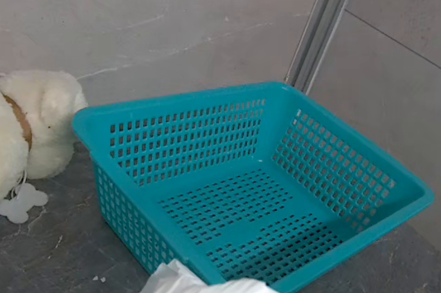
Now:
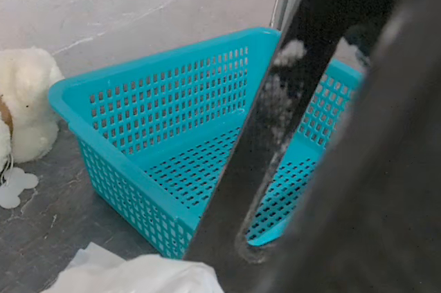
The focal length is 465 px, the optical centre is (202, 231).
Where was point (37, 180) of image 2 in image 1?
[46, 198]
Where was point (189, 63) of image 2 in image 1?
[208, 108]
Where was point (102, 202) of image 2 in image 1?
[108, 230]
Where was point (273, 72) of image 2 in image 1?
moved
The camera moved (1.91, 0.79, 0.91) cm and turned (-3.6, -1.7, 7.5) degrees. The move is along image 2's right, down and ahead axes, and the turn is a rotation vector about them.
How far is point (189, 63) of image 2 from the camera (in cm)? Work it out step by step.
In image 1: (208, 108)
Lens distortion: small, but non-square pixels can throw off triangulation
Depth by eye ≈ 55.3 cm
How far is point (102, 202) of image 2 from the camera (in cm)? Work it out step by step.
In image 1: (108, 230)
Lens distortion: small
Corrected for the turn = (108, 230) rotated by (3.6, 1.7, -7.5) degrees = (121, 212)
Disparity in x = 121 - 102 = 19 px
Pixels from centre = 121 - 202 = -81 px
Depth = (focal length · move right - pixels from centre · move ahead) / disparity = (465 · 1.91 - (-81) · 0.91) / 19 = (888.15 - (-73.71)) / 19 = 961.86 / 19 = 50.6 cm
